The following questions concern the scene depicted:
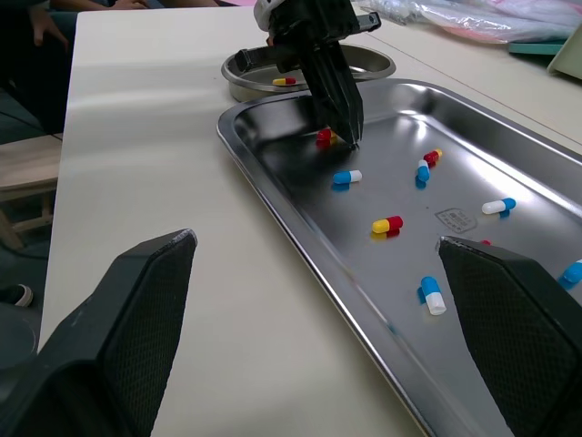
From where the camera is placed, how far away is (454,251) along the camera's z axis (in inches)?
3.70

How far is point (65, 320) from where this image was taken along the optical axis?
0.06 metres

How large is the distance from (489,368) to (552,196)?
22.3 cm

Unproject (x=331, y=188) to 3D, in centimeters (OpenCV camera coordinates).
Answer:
(2.7, -2.1, 24.0)

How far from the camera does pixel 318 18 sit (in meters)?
0.23

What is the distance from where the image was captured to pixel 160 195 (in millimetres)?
238

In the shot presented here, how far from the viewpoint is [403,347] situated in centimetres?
12.7

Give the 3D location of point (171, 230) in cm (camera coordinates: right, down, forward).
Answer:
(-7.1, 0.6, 20.9)

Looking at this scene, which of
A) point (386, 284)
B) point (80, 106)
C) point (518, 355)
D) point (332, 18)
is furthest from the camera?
point (80, 106)

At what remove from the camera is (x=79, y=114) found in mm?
315

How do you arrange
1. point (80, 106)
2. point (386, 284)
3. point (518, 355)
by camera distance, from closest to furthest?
point (518, 355), point (386, 284), point (80, 106)

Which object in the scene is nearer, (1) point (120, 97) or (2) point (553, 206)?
(2) point (553, 206)

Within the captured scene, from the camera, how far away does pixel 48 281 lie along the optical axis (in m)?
0.18

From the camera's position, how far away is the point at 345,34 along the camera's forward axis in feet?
0.80

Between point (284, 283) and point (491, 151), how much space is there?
0.21 meters

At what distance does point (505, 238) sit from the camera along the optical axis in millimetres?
212

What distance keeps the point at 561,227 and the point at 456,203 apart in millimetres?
66

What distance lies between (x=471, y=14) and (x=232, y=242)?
57.2cm

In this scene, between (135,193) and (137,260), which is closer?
(137,260)

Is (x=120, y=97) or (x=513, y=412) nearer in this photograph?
(x=513, y=412)

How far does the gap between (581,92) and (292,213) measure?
0.45 meters

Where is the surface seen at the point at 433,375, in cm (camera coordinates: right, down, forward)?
(5.7, 6.2, 14.1)

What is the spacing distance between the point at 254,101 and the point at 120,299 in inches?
9.08
